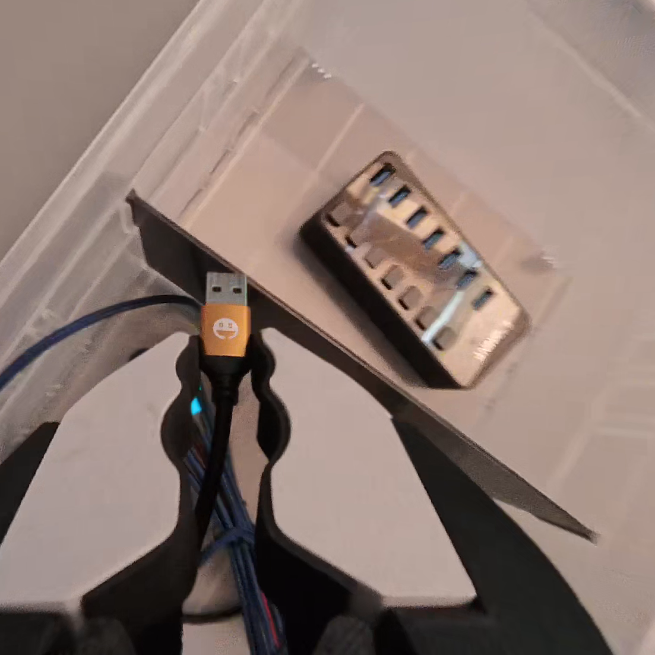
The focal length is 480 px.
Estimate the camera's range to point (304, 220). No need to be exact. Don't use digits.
Twenty-four centimetres.

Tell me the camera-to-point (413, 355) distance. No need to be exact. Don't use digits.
Twenty-four centimetres.

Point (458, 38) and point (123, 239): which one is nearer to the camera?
Point (123, 239).

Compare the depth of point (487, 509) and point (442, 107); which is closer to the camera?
Point (487, 509).

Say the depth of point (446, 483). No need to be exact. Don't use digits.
Eight centimetres.

